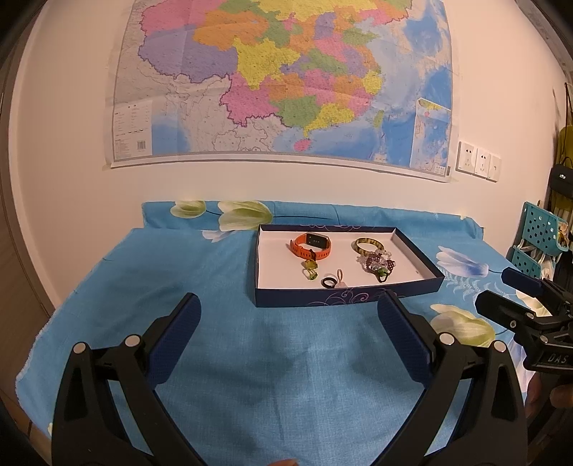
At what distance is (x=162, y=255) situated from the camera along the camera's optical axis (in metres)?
0.34

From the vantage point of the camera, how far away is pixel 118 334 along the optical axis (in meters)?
0.18

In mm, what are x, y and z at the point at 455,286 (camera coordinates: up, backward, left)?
(-102, -309, -307)

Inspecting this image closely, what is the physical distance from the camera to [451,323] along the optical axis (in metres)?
0.23

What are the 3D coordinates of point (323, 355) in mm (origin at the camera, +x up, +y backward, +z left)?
(-134, -209, -38)

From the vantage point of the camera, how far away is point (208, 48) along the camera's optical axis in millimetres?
341

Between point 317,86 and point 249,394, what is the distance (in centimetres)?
52.7

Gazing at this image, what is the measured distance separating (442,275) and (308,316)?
0.23m

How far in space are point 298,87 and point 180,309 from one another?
466mm

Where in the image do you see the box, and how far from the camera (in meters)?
(344,299), 0.277 meters

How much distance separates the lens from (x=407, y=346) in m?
0.07

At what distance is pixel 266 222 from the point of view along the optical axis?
50.0 centimetres

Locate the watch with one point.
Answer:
(311, 246)

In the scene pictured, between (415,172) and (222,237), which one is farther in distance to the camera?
(415,172)

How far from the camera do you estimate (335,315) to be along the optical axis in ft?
0.87

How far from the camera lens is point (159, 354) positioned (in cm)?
6.2

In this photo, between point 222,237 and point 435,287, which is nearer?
point 435,287

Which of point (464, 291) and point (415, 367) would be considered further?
point (464, 291)

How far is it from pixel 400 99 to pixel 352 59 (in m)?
0.15
